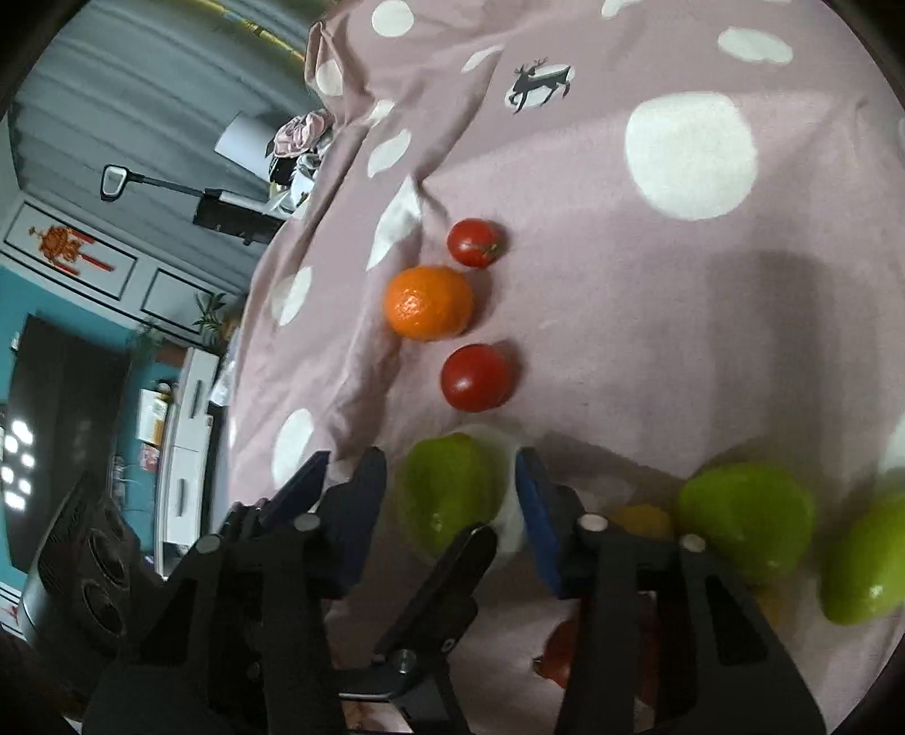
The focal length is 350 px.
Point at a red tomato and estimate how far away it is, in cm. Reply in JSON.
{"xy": [475, 379], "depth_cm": 14.0}
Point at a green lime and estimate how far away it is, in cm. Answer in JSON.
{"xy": [718, 509], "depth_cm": 6.6}
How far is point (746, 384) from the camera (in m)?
0.087
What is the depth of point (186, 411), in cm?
156.0
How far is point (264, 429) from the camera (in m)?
0.296
